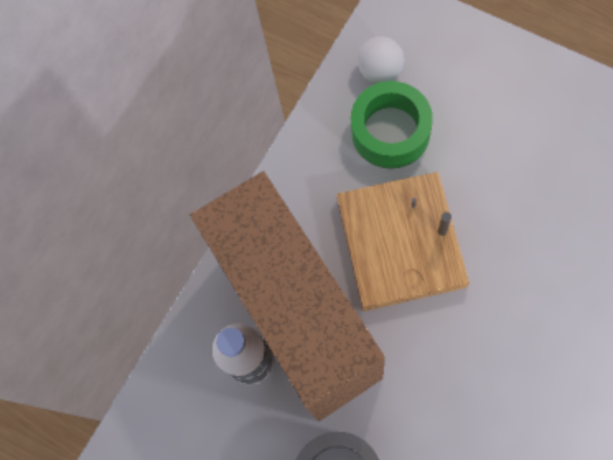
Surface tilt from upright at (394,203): 90°
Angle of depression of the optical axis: 72°
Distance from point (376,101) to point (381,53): 6.6 centimeters
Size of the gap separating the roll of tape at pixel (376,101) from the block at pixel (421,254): 2.7 centimeters
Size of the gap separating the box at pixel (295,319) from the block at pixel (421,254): 2.6 centimeters
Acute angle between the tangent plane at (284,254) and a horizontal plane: 0°
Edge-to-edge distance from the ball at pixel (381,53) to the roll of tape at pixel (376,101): 0.9 centimeters
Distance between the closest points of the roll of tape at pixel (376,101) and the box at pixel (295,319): 14.6 centimeters
